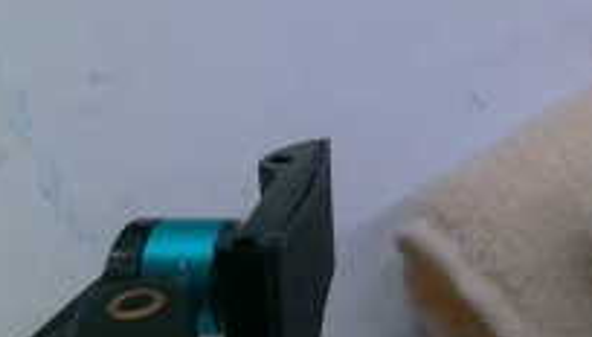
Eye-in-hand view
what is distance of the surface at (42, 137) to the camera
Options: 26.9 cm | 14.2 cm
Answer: 14.2 cm
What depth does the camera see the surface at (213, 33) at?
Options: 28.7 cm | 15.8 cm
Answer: 15.8 cm
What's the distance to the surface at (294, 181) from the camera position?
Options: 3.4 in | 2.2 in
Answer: 3.4 in
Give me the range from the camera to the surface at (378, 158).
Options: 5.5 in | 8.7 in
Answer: 5.5 in
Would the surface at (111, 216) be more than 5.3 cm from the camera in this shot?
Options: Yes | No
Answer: Yes
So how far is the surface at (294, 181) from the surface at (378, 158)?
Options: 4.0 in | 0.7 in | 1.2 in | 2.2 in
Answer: 2.2 in
